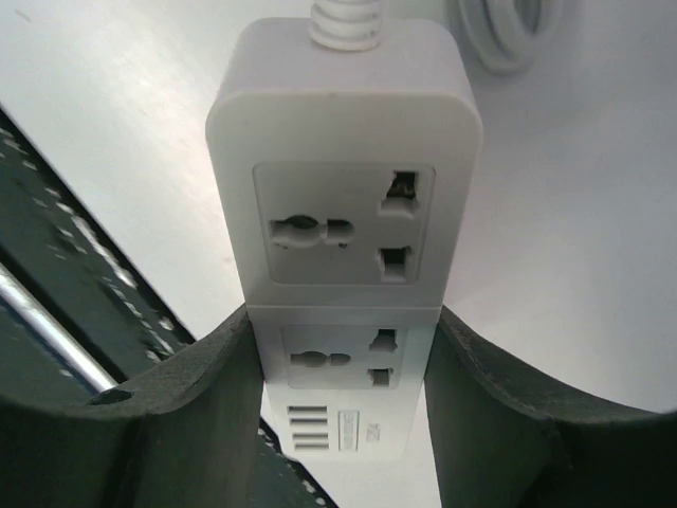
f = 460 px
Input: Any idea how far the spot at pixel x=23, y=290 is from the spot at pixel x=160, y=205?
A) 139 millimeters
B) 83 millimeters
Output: B
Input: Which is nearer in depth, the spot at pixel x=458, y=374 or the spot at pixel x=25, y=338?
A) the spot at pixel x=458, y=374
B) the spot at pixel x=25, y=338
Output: A
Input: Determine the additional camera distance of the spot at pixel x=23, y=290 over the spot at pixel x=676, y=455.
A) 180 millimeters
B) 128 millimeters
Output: A
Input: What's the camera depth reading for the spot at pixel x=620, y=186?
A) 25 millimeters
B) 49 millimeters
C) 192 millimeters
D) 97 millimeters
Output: C
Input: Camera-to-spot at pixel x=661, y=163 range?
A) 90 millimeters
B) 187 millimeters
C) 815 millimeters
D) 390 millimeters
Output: B
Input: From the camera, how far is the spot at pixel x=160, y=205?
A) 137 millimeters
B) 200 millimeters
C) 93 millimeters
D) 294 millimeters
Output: B
